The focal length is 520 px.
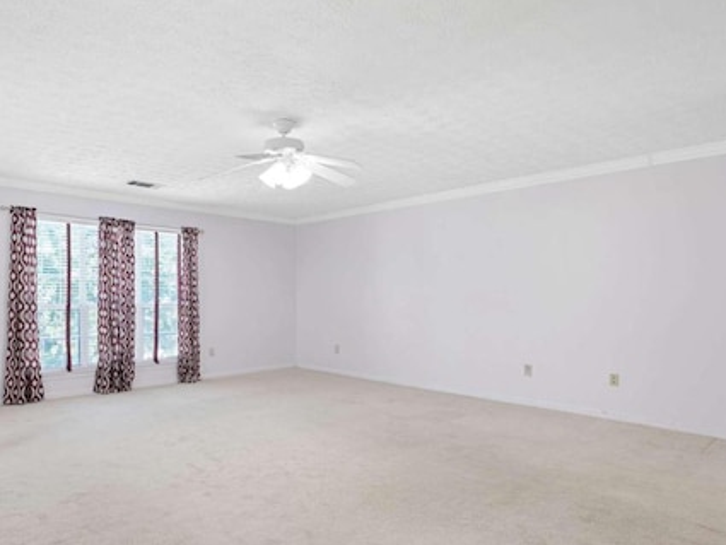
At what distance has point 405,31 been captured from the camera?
2.59m

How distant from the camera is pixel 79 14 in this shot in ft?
7.49

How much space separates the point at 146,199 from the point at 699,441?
21.4 ft

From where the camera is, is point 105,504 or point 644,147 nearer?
point 105,504

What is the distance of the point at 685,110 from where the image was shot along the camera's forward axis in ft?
13.0

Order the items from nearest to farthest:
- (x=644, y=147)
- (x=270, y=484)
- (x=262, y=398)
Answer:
(x=270, y=484), (x=644, y=147), (x=262, y=398)

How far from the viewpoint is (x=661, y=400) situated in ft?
16.7

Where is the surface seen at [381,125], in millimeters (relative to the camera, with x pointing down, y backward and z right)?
(-1120, -4004, 125)

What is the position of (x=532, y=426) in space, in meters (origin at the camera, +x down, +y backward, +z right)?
(1.46, -5.04, 1.57)

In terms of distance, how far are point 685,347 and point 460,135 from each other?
9.34 feet

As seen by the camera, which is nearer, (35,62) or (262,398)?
(35,62)

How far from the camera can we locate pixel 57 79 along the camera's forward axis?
2.96 m

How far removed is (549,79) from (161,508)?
11.3ft

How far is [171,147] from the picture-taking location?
443 cm

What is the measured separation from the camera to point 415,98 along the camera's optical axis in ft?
11.4

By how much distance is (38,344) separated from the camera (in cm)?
562

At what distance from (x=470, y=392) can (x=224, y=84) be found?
4.75 meters

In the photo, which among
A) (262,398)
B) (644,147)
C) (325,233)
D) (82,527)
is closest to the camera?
(82,527)

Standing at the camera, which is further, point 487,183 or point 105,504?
point 487,183

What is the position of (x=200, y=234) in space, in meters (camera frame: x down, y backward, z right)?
(-0.55, -7.43, -2.41)

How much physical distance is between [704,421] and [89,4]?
18.3 ft

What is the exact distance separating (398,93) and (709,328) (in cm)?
358

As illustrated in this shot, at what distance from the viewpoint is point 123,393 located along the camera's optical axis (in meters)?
6.19
